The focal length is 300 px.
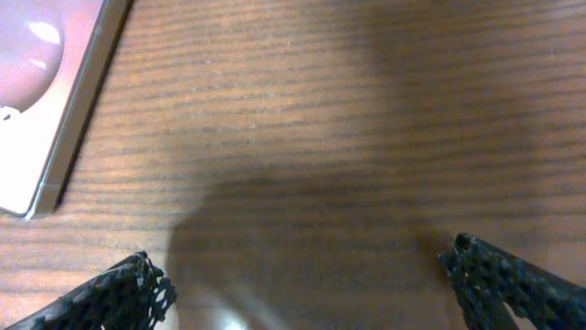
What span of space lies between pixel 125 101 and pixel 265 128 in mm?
56

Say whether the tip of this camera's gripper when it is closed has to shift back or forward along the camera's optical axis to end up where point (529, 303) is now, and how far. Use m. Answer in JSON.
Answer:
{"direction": "back", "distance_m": 0.030}

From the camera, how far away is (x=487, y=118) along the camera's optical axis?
0.10 metres

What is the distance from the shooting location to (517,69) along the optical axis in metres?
0.10

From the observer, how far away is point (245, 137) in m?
0.11

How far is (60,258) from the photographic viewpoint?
0.11 metres

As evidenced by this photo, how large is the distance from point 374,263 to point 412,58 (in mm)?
72

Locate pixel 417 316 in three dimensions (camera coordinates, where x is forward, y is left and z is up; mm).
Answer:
(94, -41, -49)

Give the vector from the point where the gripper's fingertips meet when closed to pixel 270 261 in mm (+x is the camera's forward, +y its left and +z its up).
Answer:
(6, 6, 1)

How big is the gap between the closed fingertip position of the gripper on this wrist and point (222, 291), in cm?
2.5

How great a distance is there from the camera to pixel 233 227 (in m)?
0.10

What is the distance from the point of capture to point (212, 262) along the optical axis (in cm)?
10.3

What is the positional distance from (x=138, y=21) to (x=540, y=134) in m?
0.15

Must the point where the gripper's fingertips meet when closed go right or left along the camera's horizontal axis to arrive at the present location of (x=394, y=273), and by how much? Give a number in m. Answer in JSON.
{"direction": "right", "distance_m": 0.034}

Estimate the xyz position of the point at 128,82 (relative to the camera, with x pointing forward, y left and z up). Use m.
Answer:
(0.115, 0.063, 0.032)

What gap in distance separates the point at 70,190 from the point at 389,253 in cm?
11.9

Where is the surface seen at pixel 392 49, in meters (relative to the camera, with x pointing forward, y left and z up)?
(0.106, -0.036, 0.041)

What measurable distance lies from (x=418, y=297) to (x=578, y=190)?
0.201ft

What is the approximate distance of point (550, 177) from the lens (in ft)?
0.31

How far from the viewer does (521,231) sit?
0.309 ft

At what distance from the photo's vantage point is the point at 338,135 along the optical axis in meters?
0.10

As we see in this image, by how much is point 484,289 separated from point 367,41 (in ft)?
0.28
